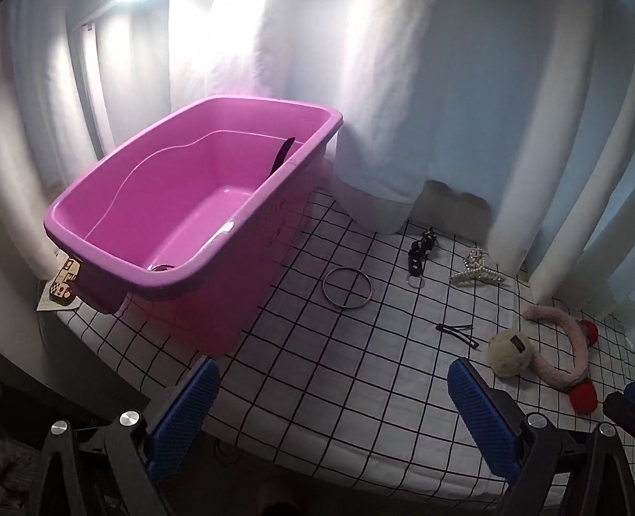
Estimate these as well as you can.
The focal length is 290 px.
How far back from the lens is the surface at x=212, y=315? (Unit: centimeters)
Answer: ~25.0 centimeters
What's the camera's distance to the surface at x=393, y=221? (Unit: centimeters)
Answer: ~47.3 centimeters
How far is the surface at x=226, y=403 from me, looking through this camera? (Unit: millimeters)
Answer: ~287 millimeters
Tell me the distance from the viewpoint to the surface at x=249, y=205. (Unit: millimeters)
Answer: ~219 millimeters
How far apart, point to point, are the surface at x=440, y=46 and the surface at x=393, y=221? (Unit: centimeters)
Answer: ~29.5 centimeters
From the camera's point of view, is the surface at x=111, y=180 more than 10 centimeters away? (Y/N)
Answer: Y
